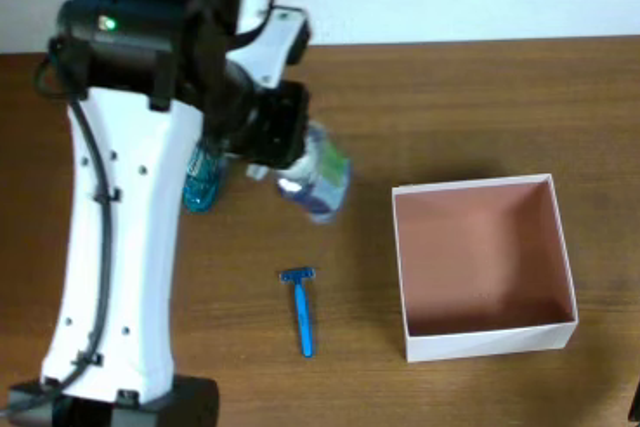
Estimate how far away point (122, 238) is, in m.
0.452
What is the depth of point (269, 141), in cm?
61.3
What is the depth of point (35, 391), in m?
0.467
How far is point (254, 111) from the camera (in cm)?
58.4
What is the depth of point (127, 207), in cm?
45.1
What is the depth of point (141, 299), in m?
0.460
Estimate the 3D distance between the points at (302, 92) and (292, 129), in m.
0.029
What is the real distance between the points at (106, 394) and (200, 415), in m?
0.084
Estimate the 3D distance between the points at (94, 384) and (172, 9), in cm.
21.8
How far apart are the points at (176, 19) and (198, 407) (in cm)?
24.4
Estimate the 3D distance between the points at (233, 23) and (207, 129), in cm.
8.0
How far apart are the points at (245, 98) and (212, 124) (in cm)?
3.1
